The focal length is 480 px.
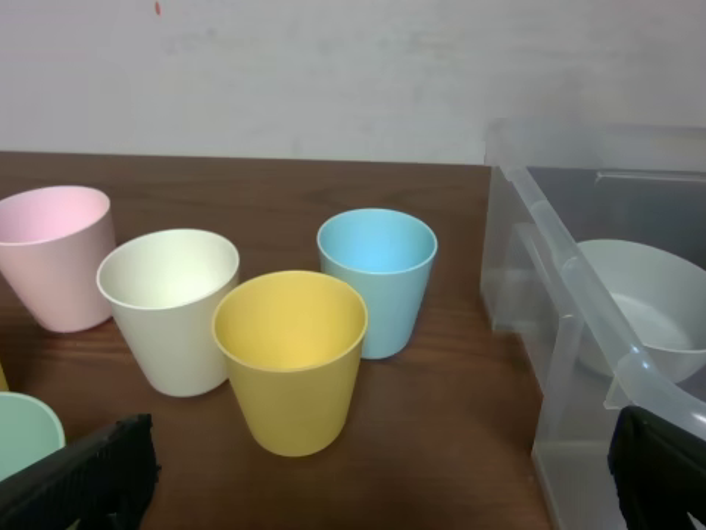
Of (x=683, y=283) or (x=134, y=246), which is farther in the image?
(x=683, y=283)

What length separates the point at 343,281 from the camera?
0.854ft

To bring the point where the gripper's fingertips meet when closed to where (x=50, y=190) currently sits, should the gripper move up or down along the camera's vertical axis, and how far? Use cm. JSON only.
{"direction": "up", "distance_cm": 8.6}

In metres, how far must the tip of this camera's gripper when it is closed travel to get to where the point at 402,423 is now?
0.206

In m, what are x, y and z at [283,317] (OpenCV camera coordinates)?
(-0.040, 0.030, 0.279)

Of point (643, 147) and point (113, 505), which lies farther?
point (643, 147)

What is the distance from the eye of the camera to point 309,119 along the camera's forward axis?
577mm

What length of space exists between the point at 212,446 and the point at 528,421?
0.190 metres

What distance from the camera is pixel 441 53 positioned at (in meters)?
0.531

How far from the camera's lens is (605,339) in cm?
16.1

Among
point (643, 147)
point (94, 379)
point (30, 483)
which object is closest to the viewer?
point (30, 483)

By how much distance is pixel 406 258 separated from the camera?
0.333 meters

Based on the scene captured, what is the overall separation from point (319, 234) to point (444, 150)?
349 mm

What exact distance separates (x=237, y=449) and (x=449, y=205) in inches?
13.56

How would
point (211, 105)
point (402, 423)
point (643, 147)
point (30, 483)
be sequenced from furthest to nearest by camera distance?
point (211, 105) > point (643, 147) > point (402, 423) > point (30, 483)

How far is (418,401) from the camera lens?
304 millimetres

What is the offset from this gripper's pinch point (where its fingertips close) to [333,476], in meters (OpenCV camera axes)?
(-0.014, 0.082, 0.167)

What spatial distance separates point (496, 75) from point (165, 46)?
373 mm

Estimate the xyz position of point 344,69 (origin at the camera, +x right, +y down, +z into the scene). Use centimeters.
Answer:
(-0.9, -22.1, 54.3)

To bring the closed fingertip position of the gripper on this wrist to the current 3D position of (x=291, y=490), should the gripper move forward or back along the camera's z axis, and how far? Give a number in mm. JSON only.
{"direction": "forward", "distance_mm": 160}

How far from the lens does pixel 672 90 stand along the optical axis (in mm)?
549

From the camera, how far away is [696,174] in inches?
13.79

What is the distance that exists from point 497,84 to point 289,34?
0.800 feet

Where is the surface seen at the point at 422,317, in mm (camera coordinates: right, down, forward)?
(55, 41, 371)

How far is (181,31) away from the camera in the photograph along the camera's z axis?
524 millimetres

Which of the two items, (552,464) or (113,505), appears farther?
(552,464)

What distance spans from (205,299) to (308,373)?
0.242 feet
